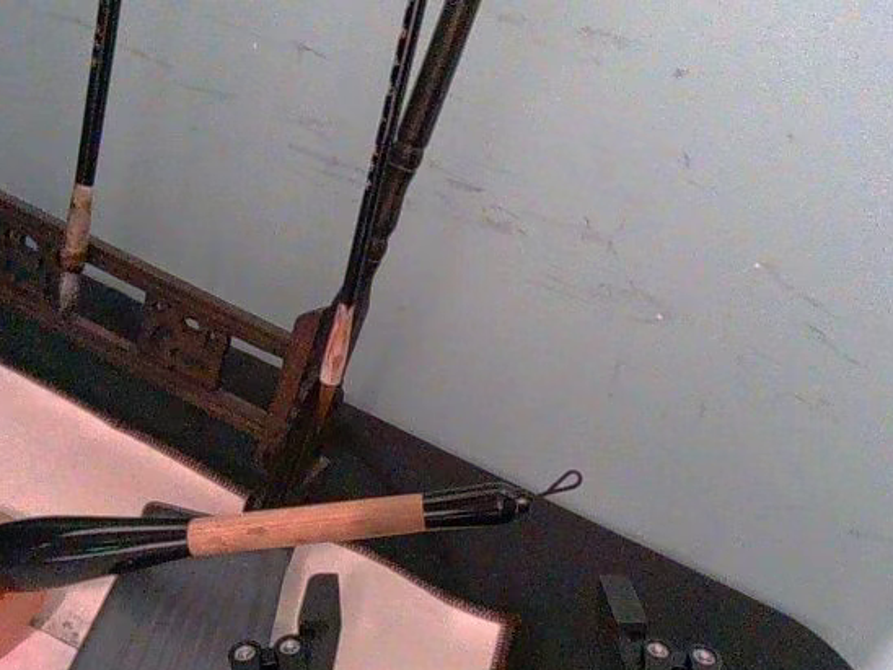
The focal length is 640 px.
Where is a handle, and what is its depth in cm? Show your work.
Location: (333, 522)
Opposite edges: (188, 538), (422, 513)
Apparent size = sqrt((422 - 188)^2 + (538 - 513)^2) = 235 px
Physical size ≈ 8.0 cm
Depth = focal length * physical size / apparent size = 640 * 8.0 / 235 = 21.8 cm
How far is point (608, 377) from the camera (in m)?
0.432
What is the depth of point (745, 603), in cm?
43.6
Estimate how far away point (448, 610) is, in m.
0.332
